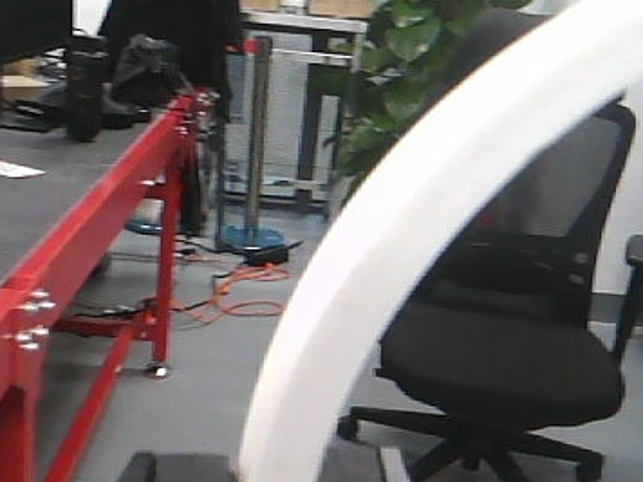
Prompt: Find the smooth pipe bend. Give the pixel, then the depth in m.
Response: (414,208), 0.08 meters

Prompt: Depth to pixel (600,383), please. Answer in m. Leave out the unit.
Response: 1.85

